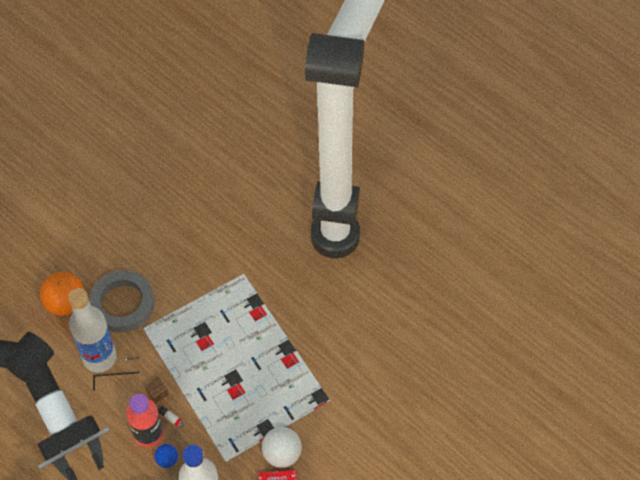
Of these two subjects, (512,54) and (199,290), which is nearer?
(199,290)

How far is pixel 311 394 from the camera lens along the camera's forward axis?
84.18 inches

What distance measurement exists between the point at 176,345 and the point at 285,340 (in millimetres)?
195

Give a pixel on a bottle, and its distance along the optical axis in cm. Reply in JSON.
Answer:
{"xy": [144, 421], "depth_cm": 200.3}

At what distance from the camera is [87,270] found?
2262 mm

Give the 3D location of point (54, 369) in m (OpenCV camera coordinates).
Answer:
(-0.469, 0.229, 2.161)

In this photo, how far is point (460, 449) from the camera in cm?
208.8

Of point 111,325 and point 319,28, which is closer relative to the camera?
point 111,325

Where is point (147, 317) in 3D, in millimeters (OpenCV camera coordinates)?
(-310, 139, 2203)

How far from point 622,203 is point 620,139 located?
0.150 meters

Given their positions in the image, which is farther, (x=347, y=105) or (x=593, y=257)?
(x=593, y=257)

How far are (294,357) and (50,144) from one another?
66.7 cm

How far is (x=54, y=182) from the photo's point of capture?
2360mm

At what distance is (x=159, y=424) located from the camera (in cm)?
205.5

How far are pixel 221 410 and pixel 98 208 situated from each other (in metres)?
0.482

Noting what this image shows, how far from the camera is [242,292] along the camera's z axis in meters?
2.240

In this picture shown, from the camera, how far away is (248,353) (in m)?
2.178

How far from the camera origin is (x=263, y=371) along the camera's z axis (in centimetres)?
216.0
